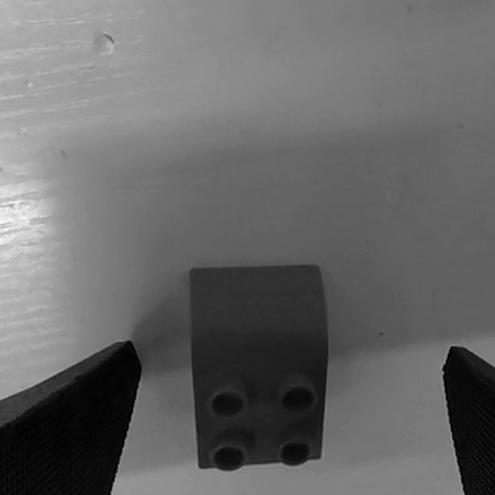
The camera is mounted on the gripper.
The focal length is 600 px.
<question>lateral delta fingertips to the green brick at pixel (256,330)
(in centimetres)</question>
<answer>Left 0.6 centimeters</answer>
